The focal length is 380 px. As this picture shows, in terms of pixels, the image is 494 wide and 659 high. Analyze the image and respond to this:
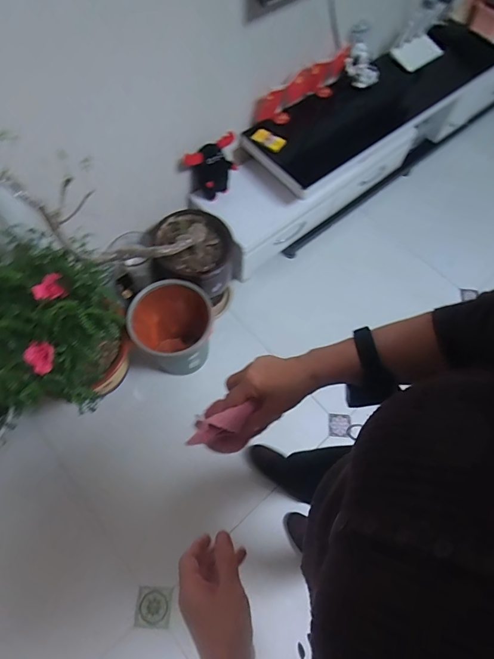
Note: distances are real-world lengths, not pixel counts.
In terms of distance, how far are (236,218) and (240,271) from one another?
8.56 inches

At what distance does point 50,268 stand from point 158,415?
2.788 ft

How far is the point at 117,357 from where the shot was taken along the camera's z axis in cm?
126.6

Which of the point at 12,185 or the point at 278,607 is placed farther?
the point at 278,607

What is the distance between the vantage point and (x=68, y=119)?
4.255ft

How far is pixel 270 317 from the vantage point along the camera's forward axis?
6.008ft

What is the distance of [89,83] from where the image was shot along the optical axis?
121.7 centimetres

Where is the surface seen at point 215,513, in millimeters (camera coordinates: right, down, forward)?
(-129, 744, 1552)

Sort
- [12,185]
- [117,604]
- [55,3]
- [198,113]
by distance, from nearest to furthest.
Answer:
[12,185]
[55,3]
[198,113]
[117,604]

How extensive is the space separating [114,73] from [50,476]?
135.2 centimetres

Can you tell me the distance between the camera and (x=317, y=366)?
48.2 centimetres

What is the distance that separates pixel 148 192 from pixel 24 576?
1531 millimetres

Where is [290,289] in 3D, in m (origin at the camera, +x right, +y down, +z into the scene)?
(0.205, -0.188, 1.796)

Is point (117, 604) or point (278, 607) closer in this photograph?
point (278, 607)

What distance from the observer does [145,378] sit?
164.2 cm

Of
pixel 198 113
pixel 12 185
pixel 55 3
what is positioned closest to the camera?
pixel 12 185

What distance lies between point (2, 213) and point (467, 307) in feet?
3.44

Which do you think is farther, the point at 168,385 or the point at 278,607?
the point at 168,385

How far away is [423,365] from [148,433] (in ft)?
4.67

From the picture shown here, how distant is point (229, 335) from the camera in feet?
5.11

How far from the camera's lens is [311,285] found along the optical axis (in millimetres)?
1831

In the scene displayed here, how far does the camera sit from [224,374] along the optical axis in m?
1.66

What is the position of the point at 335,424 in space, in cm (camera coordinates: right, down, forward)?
(31.9, 34.2, 138.3)
